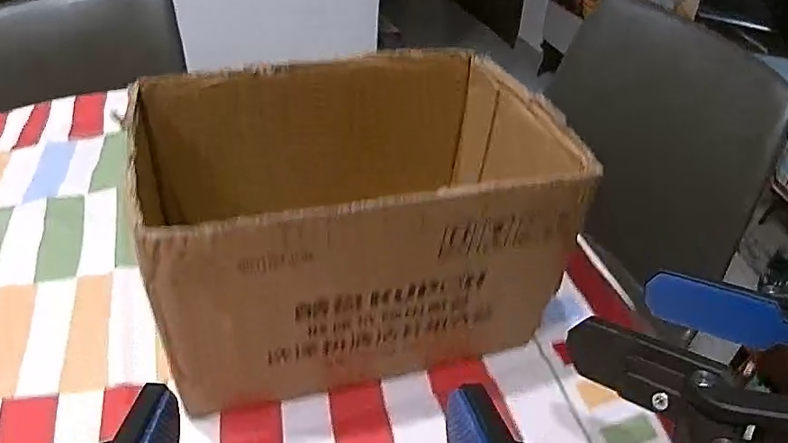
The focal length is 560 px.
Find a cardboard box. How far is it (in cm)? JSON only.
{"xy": [371, 215], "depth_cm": 23.4}
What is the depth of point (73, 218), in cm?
46.2
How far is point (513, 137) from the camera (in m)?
0.338
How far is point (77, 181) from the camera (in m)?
0.505
